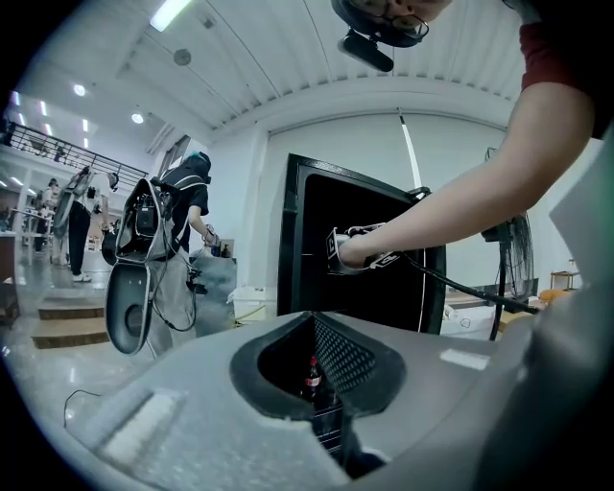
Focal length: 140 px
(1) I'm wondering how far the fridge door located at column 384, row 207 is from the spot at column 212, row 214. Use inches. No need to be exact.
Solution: 77 in.
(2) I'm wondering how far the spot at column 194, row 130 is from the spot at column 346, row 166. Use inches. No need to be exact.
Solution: 93 in.
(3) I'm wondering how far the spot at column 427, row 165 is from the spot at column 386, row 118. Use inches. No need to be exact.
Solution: 30 in.
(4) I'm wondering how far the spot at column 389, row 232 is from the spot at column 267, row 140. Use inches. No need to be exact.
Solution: 85 in.
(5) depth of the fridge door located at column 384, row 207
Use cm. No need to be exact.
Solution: 34 cm.
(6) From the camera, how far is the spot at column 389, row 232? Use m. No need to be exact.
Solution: 0.24 m.
